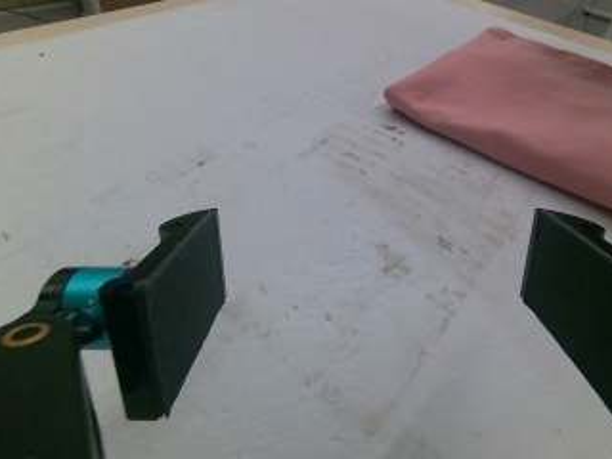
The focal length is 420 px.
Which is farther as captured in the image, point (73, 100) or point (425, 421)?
point (73, 100)

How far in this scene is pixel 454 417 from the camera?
14.2 cm

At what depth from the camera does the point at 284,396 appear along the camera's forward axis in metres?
0.146

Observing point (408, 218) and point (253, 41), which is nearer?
point (408, 218)

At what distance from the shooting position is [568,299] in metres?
0.087

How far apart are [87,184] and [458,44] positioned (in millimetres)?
355

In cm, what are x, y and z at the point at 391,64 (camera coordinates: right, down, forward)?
(7.4, -14.3, 35.4)

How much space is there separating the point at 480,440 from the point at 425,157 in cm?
16.7

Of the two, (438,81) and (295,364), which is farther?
(438,81)

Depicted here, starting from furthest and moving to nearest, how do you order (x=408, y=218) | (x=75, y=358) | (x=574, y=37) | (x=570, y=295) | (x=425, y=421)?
(x=574, y=37)
(x=408, y=218)
(x=425, y=421)
(x=570, y=295)
(x=75, y=358)

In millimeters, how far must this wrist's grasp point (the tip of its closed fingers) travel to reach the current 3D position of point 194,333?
49

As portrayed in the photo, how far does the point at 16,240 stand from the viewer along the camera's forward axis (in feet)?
0.625

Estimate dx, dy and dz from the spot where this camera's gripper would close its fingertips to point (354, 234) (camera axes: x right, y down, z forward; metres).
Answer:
(0.006, -0.005, 0.091)

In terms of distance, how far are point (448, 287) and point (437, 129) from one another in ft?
0.425

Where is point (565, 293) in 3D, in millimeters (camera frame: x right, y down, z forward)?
(58, 14, 88)

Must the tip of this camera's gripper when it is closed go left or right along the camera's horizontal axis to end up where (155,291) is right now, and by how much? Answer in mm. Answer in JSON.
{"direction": "left", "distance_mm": 45}

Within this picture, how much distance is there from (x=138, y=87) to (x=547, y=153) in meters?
0.269

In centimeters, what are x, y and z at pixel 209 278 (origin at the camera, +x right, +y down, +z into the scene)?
(-2.3, 1.2, 10.4)

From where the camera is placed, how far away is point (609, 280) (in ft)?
0.246

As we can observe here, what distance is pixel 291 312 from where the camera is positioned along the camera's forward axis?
0.559 feet

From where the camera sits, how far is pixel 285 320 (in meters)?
0.167

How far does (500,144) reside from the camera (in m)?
0.248

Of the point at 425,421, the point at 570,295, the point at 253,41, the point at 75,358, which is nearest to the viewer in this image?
the point at 75,358

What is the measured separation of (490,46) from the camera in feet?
1.066

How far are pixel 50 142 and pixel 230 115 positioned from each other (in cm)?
10.3

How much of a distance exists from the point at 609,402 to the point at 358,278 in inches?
4.54

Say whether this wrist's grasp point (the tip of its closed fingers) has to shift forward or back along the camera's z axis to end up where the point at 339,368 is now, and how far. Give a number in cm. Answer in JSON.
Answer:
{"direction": "forward", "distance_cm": 4.1}
